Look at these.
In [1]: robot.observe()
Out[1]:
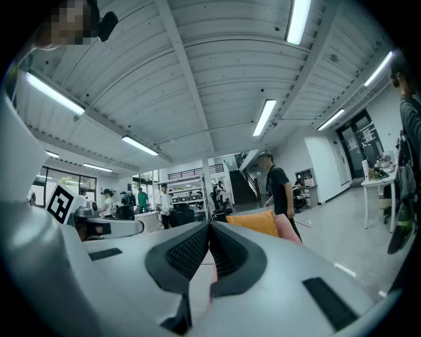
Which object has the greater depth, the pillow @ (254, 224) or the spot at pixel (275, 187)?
The spot at pixel (275, 187), by depth.

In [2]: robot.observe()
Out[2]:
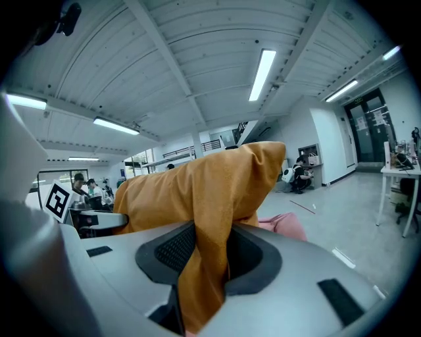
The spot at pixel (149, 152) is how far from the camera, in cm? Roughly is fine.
About 680 centimetres from the camera.

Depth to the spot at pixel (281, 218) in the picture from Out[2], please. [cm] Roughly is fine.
I'd say 42 centimetres.

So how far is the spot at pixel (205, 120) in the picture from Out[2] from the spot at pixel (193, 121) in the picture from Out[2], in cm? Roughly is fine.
Straight line: 41 centimetres.

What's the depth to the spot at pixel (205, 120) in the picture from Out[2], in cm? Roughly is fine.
Maybe 285 centimetres.

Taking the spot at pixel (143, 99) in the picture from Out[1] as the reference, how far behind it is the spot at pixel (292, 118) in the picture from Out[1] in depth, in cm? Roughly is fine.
Estimated 98 centimetres.

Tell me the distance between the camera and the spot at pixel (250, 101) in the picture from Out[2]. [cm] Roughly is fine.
Its depth is about 237 centimetres.

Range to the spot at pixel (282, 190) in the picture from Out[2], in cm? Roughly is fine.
I'd estimate 282 centimetres.

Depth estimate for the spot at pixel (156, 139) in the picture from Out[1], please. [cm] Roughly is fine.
257 centimetres, roughly.

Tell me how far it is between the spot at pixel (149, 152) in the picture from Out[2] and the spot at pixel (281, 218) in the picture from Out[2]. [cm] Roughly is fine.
They're about 832 centimetres apart.

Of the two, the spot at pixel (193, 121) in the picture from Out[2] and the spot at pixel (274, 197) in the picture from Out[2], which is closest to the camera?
That's the spot at pixel (274, 197) in the picture from Out[2].

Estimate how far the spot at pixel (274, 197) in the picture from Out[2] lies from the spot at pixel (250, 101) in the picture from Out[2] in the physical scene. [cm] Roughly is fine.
approx 284 centimetres

